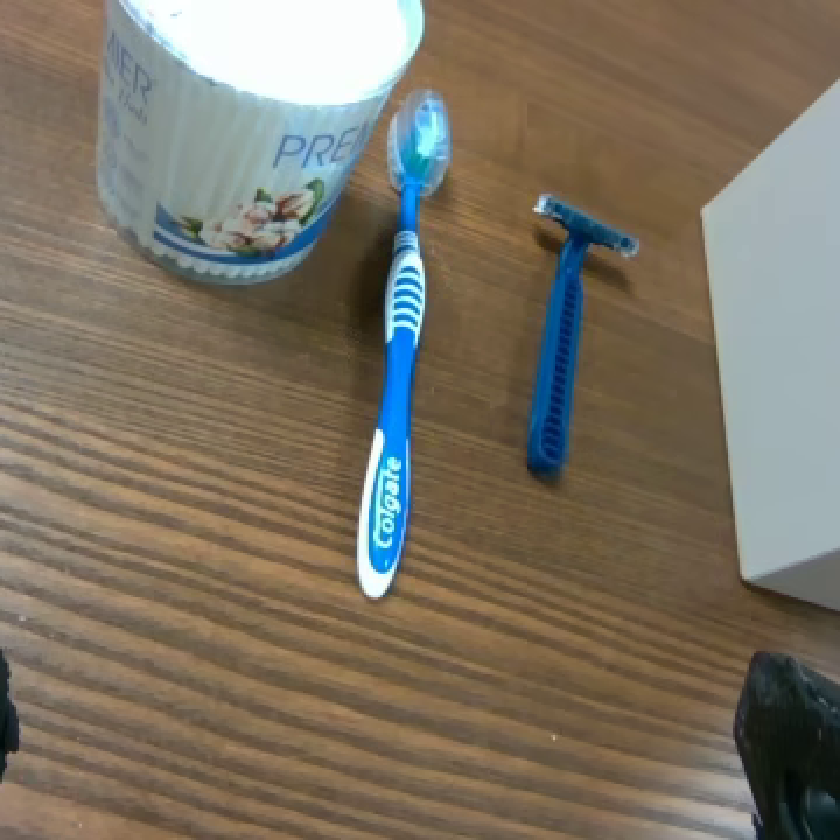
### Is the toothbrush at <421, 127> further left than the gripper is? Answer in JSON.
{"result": false}

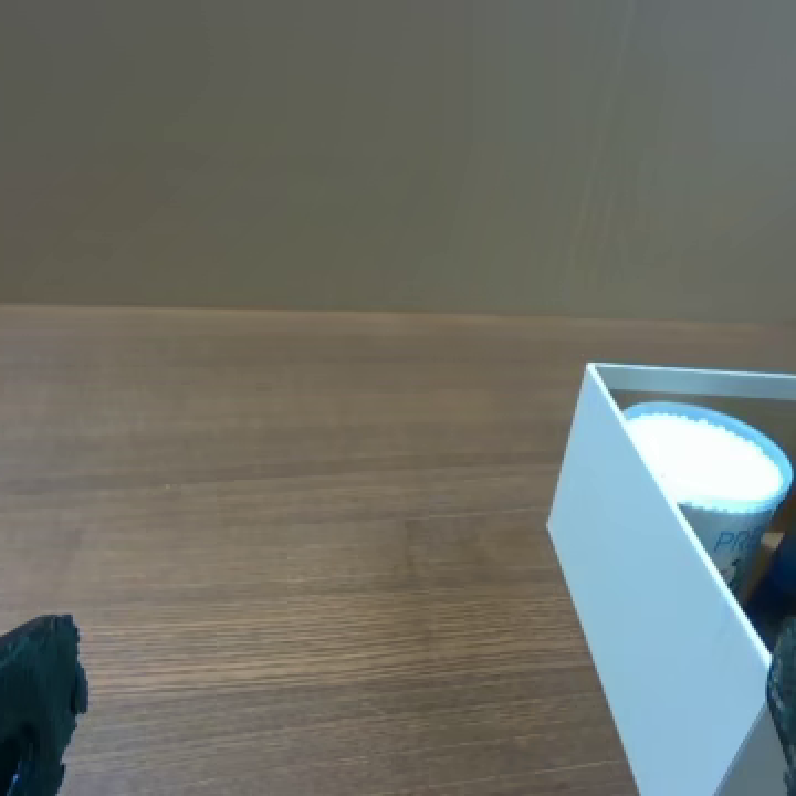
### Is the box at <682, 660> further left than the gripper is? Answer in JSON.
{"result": false}

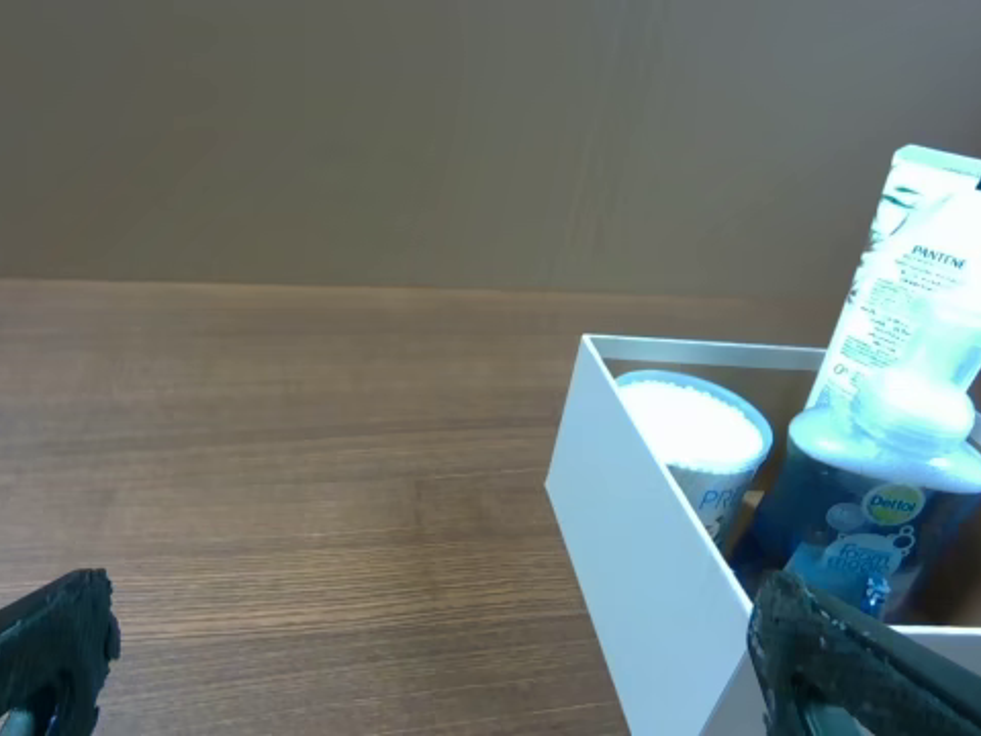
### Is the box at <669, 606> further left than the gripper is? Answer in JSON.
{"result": false}

